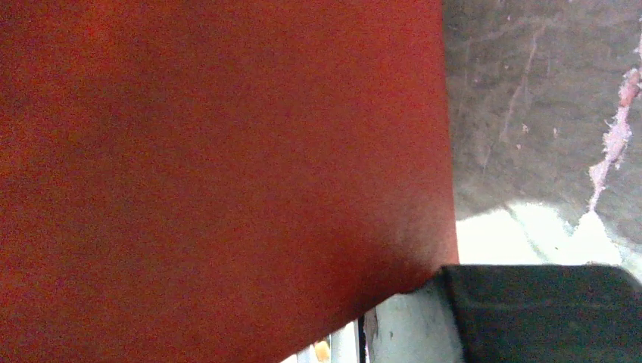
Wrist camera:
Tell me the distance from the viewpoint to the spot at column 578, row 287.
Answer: Looks like 0.033 m.
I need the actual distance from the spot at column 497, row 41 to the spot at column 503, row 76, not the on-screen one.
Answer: Somewhere around 0.013 m.
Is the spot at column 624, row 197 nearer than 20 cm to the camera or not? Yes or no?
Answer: Yes.
